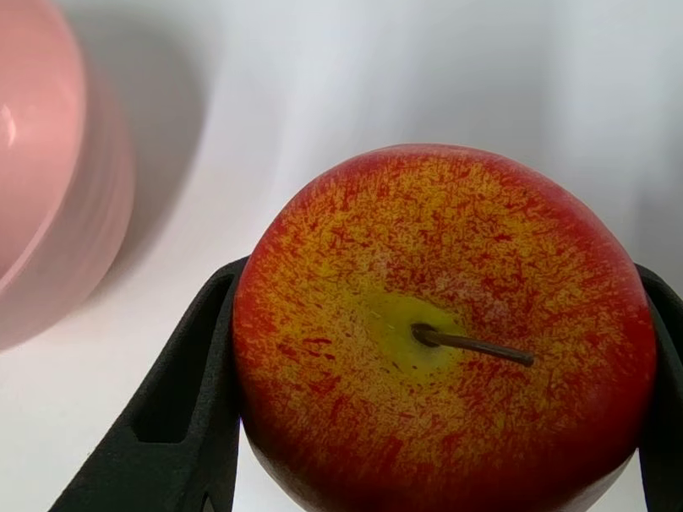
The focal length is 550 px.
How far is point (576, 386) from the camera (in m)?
0.087
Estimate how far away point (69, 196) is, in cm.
18.3
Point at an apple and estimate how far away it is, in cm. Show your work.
Pixel: (379, 393)
Opposite edges: (234, 351), (654, 351)
Size in pixels = 654 − 234 = 420 px
True size ≈ 7.2 cm
Depth = focal length × true size / size in pixels = 550 × 7.2 / 420 = 9.4 cm
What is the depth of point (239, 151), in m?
0.277
